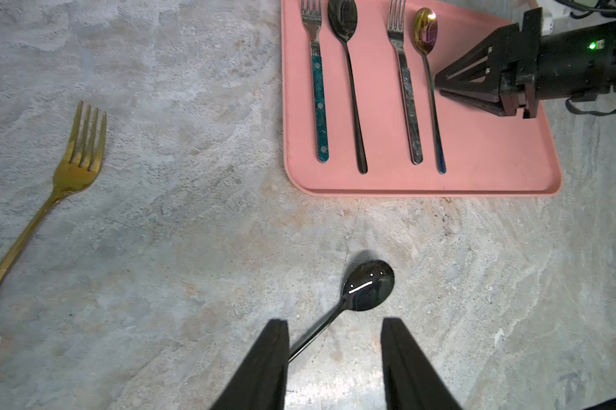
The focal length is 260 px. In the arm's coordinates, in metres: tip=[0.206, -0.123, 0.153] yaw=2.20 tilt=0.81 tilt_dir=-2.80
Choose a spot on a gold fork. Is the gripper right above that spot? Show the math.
Gold fork: at (79, 166)
Going straight down, the gripper lands at: (290, 294)
Offset right in the picture ≈ -0.175 m
Offset up in the picture ≈ 0.095 m
Picture right, in the arm's axes = (cos(yaw), sin(yaw)) = (cos(2.20), sin(2.20)) = (-0.589, 0.808)
Picture up, in the arm's axes = (-sin(yaw), cos(yaw)) = (-0.808, -0.589)
Move = offset right × picture right + offset up × picture up = -0.175 × (-0.589, 0.808) + 0.095 × (-0.808, -0.589) = (0.026, -0.197) m
Target = tip + move = (0.206, -0.123) + (0.026, -0.197) = (0.232, -0.320) m
Length of the move = √(0.026² + (-0.197)²) = 0.199 m
Lined up (within 0.02 m)? 0.199 ≥ 0.02, so no
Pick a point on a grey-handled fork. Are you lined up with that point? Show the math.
Grey-handled fork: at (396, 13)
Going straight down, the gripper lands at: (290, 294)
Offset right in the picture ≈ 0.127 m
Offset up in the picture ≈ 0.333 m
Picture right, in the arm's axes = (cos(yaw), sin(yaw)) = (cos(2.20), sin(2.20)) = (-0.589, 0.808)
Picture up, in the arm's axes = (-sin(yaw), cos(yaw)) = (-0.808, -0.589)
Move = offset right × picture right + offset up × picture up = 0.127 × (-0.589, 0.808) + 0.333 × (-0.808, -0.589) = (-0.344, -0.094) m
Target = tip + move = (0.206, -0.123) + (-0.344, -0.094) = (-0.138, -0.217) m
Length of the move = √((-0.344)² + (-0.094)²) = 0.357 m
Lined up (within 0.02 m)? 0.357 ≥ 0.02, so no
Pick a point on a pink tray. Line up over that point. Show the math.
Pink tray: at (500, 155)
Going straight down, the gripper lands at: (290, 294)
Offset right in the picture ≈ 0.273 m
Offset up in the picture ≈ 0.155 m
Picture right, in the arm's axes = (cos(yaw), sin(yaw)) = (cos(2.20), sin(2.20)) = (-0.589, 0.808)
Picture up, in the arm's axes = (-sin(yaw), cos(yaw)) = (-0.808, -0.589)
Move = offset right × picture right + offset up × picture up = 0.273 × (-0.589, 0.808) + 0.155 × (-0.808, -0.589) = (-0.286, 0.129) m
Target = tip + move = (0.206, -0.123) + (-0.286, 0.129) = (-0.080, 0.006) m
Length of the move = √((-0.286)² + 0.129²) = 0.314 m
Lined up already (within 0.02 m)? 0.314 ≥ 0.02, so no
